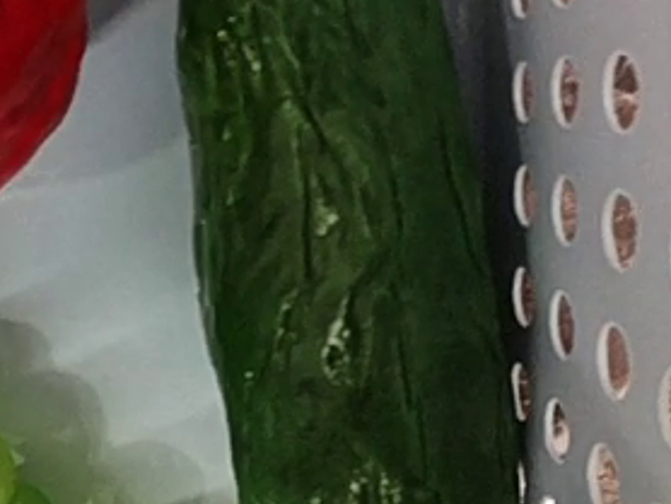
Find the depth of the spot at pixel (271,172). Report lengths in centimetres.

9.9

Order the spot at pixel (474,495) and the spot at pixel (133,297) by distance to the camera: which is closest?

spot at pixel (474,495)

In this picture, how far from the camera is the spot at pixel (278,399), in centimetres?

10.1

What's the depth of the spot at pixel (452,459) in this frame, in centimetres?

10.2

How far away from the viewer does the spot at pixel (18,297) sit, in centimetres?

13.5

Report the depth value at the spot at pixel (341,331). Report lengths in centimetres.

10.0

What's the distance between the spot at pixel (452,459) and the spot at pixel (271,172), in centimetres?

4.2

